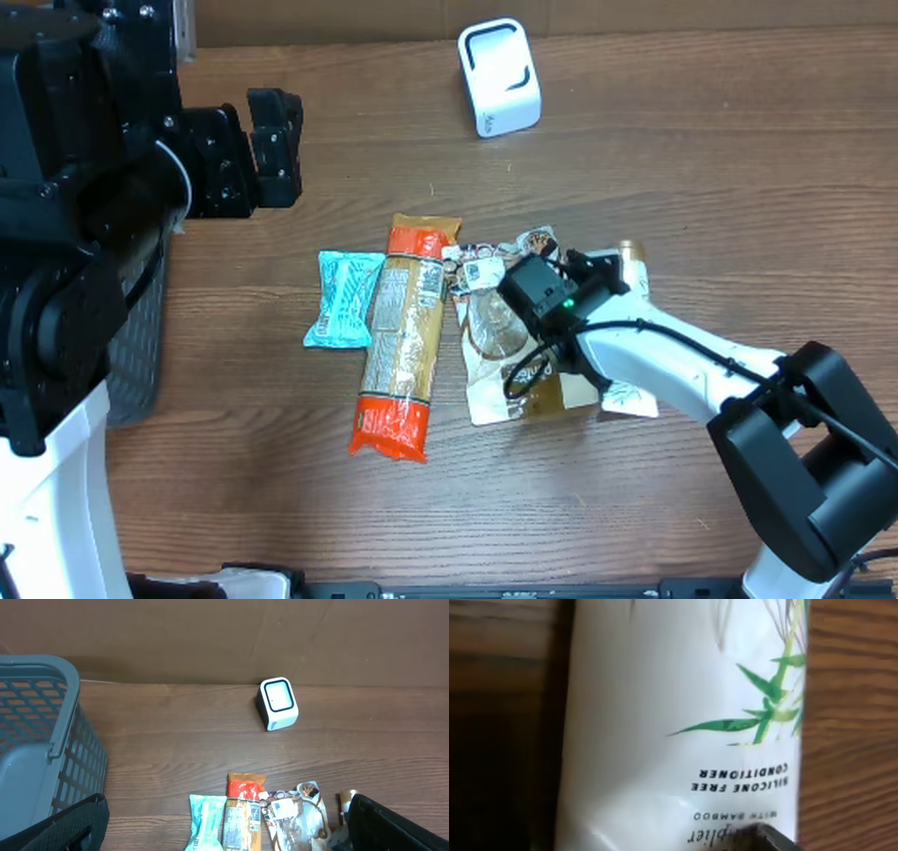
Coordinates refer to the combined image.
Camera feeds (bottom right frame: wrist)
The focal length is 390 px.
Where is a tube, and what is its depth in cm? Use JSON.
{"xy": [676, 669], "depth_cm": 7.5}
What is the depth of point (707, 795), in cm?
7.8
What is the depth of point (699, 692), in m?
0.08
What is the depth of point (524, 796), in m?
0.11
